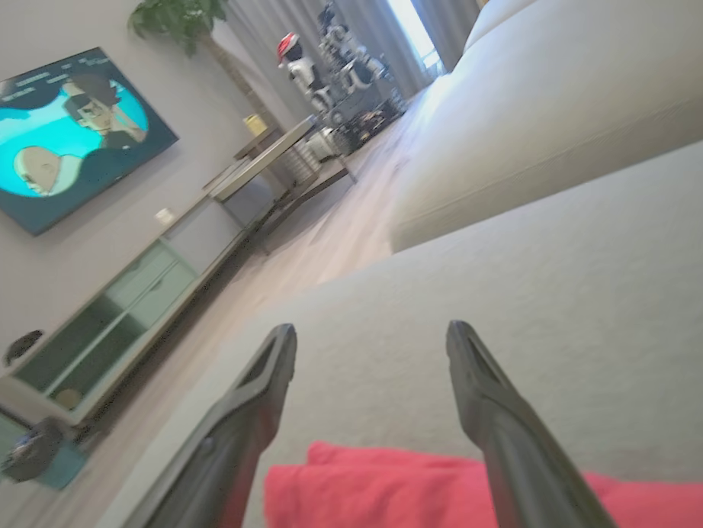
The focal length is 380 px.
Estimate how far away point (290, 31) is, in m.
3.200
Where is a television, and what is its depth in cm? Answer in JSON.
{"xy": [42, 133], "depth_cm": 204.6}
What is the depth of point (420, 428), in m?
0.210
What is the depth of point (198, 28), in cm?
271.5
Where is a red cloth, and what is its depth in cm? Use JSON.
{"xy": [412, 496], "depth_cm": 13.6}
